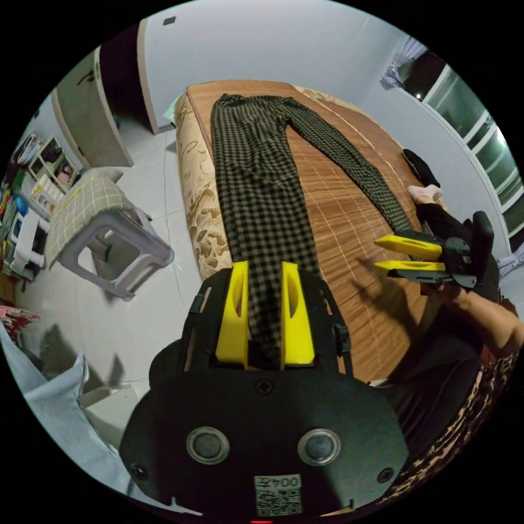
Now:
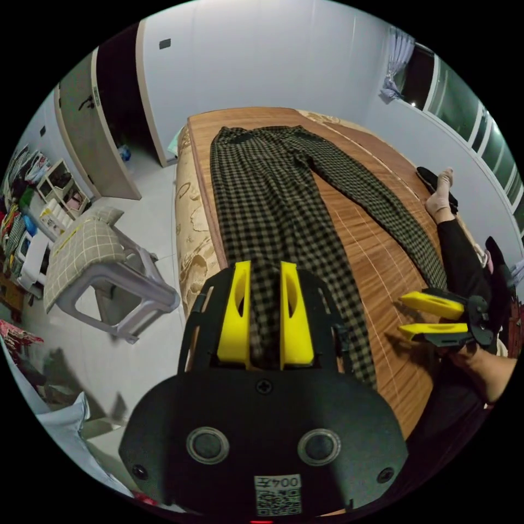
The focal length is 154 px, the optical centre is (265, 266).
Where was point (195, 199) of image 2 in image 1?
[202, 152]
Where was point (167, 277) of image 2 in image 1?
[162, 234]
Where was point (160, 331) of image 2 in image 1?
[156, 285]
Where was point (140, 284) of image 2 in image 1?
[139, 235]
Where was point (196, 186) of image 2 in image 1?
[203, 144]
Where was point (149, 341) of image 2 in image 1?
[145, 296]
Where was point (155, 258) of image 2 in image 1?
[150, 219]
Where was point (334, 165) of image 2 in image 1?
[318, 135]
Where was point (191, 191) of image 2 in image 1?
[199, 147]
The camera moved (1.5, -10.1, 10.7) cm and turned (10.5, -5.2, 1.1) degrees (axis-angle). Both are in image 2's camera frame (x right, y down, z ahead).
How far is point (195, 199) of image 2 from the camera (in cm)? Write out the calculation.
Match in image 1: (202, 152)
Lens distortion: too large to triangulate
Estimated depth ≈ 33.7 cm
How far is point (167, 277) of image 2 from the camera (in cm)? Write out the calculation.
Match in image 1: (162, 234)
Lens distortion: too large to triangulate
Estimated depth ≈ 93.0 cm
